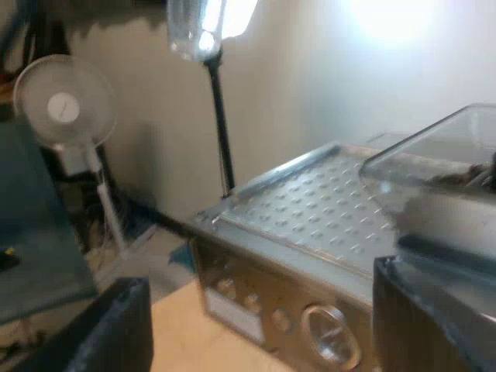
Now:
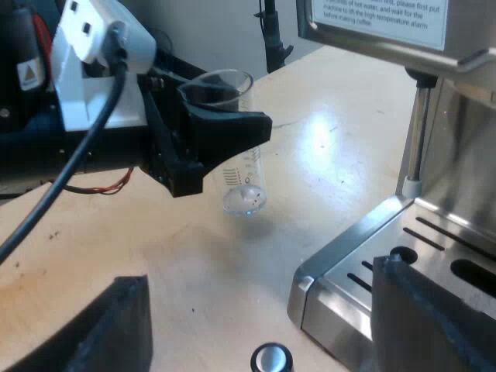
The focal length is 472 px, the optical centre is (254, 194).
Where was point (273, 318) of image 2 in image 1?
out of view
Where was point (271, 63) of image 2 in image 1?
hidden
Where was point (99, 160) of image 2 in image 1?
out of view
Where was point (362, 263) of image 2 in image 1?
out of view
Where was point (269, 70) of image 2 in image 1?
hidden
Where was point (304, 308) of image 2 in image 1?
out of view
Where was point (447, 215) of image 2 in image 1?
out of view
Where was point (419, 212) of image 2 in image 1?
out of view
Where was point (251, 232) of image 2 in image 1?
out of view
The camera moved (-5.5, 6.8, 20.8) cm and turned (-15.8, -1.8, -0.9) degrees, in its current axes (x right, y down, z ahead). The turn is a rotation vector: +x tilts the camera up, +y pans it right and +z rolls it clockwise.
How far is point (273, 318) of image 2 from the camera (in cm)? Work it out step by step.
Same point in image 1: out of view, so can't triangulate
Estimated depth ≈ 38.1 cm
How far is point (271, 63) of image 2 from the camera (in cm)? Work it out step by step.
Same point in image 1: hidden, so can't triangulate
Estimated depth ≈ 121.9 cm
